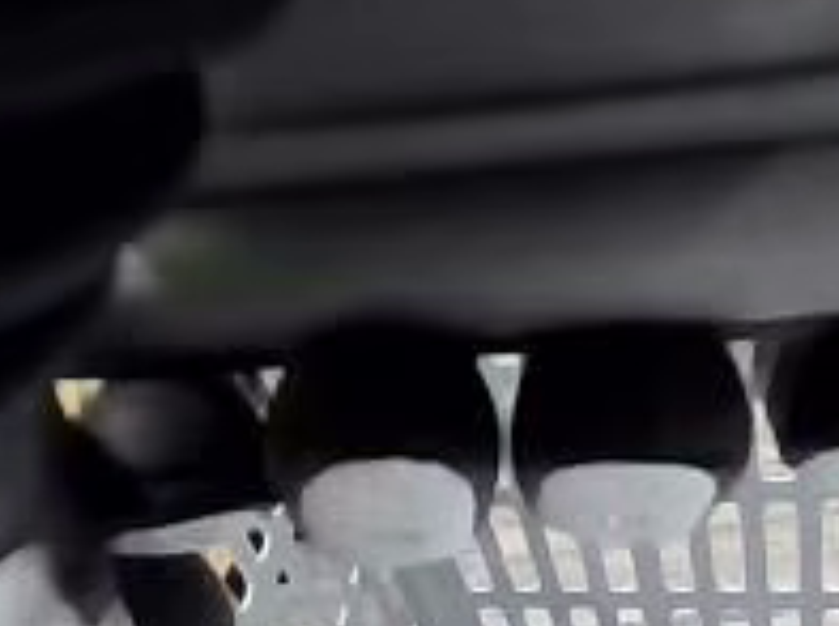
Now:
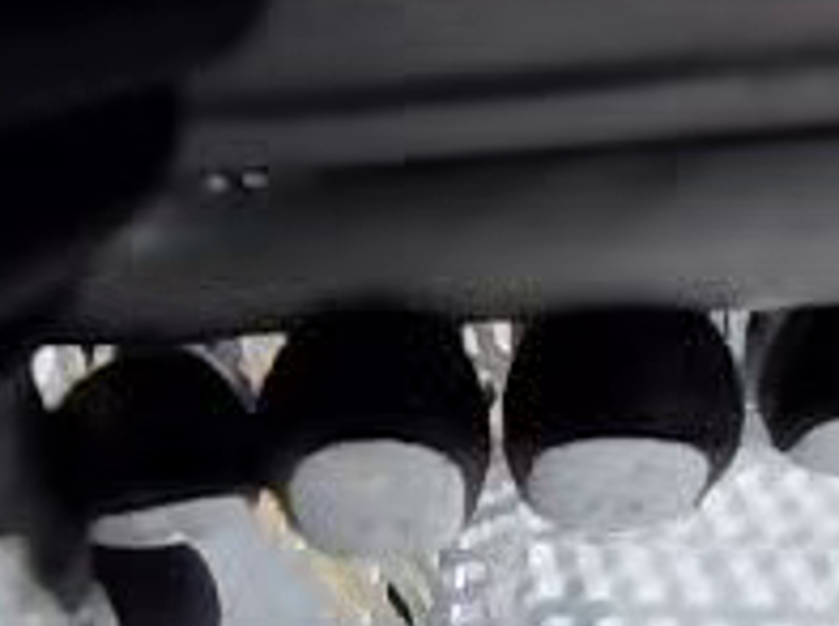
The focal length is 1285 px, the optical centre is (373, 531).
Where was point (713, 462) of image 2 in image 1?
on the gripper
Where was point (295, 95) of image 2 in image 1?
on the gripper
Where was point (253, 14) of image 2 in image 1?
on the gripper
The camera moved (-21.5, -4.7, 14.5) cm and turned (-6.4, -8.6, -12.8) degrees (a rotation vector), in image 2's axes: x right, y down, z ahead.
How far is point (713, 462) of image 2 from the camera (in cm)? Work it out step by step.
In image 1: it moves with the camera, so can't triangulate
Depth ≈ 8.4 cm
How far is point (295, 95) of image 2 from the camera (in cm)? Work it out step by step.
In image 1: it moves with the camera, so can't triangulate
Depth ≈ 7.3 cm
